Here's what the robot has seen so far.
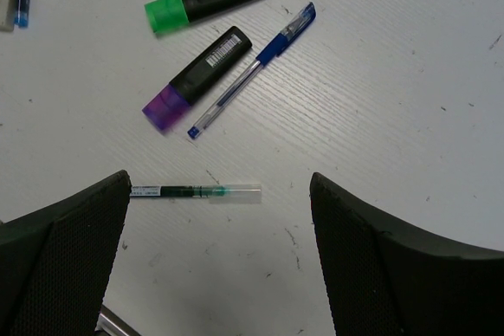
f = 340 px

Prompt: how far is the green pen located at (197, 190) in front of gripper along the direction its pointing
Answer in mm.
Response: 63 mm.

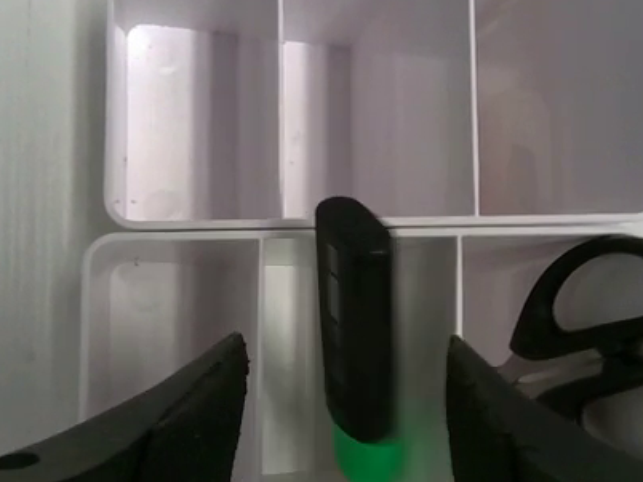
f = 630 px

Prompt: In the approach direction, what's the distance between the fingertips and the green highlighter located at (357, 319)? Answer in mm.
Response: 9 mm.

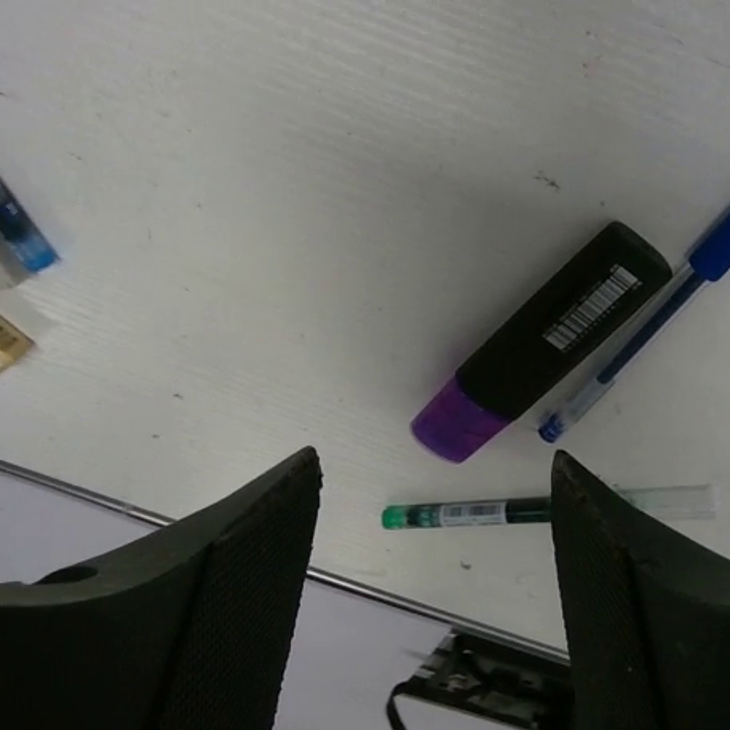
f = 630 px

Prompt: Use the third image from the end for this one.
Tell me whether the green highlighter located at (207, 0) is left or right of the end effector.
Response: Left.

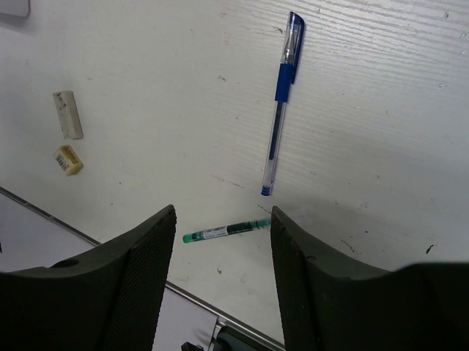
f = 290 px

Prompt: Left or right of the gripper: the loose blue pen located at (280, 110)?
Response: Right.

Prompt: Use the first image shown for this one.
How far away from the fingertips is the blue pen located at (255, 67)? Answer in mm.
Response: 157 mm.

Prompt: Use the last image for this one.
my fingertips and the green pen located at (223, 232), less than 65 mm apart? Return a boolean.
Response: False

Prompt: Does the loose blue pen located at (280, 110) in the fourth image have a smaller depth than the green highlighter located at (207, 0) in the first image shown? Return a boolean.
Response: True

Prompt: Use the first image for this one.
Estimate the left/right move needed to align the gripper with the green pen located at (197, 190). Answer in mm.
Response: Left by 24 mm.

